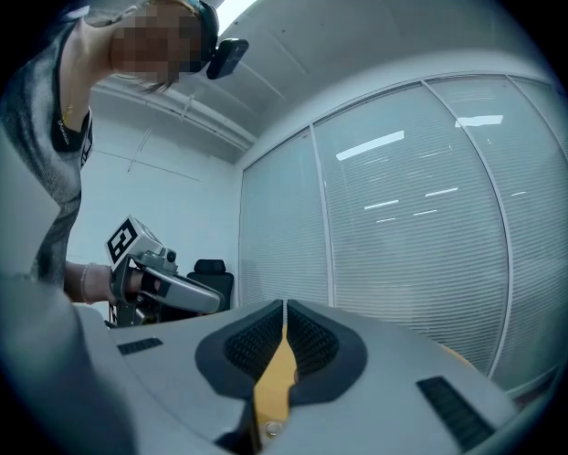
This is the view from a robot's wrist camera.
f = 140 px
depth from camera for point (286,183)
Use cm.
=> About 123.6 centimetres.
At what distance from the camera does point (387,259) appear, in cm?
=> Looks like 64.4 centimetres.
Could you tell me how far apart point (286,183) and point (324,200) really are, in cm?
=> Roughly 44.6 centimetres in a straight line.
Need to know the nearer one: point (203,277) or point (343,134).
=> Pretty sure it's point (343,134).
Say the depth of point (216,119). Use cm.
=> It's 130.7 centimetres away.
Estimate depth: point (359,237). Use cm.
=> Around 76.9 centimetres.
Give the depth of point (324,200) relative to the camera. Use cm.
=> It's roughly 95.2 centimetres from the lens.
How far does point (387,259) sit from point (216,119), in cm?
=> It comes to 210.9 centimetres.
